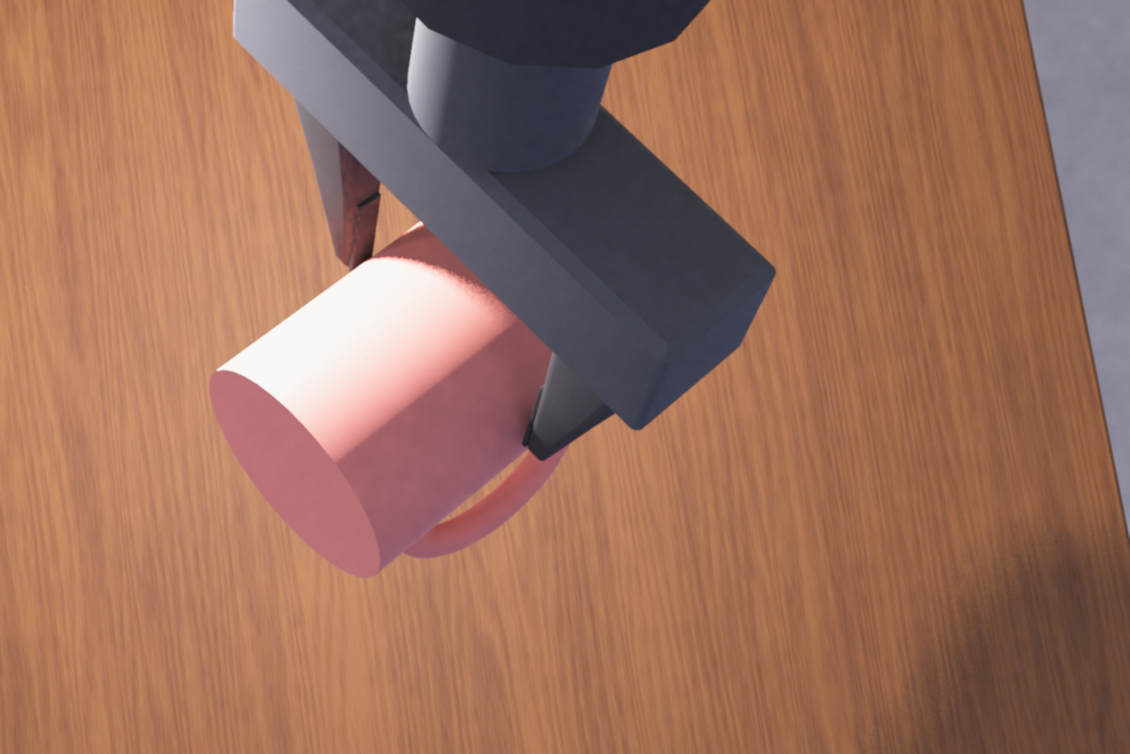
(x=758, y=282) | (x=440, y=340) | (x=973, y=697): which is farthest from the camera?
(x=973, y=697)

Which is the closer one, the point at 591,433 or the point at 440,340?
the point at 440,340

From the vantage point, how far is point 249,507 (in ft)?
2.69

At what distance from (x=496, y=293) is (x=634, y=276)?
1.81 inches

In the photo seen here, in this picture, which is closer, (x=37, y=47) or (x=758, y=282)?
(x=758, y=282)

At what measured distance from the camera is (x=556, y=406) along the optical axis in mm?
509

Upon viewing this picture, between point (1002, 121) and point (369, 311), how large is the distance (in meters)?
0.41

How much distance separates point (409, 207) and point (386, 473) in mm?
78

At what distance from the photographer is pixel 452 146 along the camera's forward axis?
0.43 metres

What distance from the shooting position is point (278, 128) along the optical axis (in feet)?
2.78

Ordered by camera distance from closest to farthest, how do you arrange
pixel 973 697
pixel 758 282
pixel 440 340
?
1. pixel 758 282
2. pixel 440 340
3. pixel 973 697

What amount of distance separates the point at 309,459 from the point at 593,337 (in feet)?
0.36

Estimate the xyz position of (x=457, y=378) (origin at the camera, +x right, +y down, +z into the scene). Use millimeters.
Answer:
(-29, 0, 525)

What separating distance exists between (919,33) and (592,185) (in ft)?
1.48

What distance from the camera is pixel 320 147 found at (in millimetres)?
517

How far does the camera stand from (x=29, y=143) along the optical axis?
2.774ft

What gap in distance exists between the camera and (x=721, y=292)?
0.43 metres

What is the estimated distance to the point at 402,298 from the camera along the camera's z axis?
0.53 meters

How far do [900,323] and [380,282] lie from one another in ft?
1.17

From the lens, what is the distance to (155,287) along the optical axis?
2.742ft

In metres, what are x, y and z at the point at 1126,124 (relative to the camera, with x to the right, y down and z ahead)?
(0.448, -0.201, 1.571)

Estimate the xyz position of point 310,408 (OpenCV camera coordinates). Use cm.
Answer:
(-6.6, 0.8, 50.9)
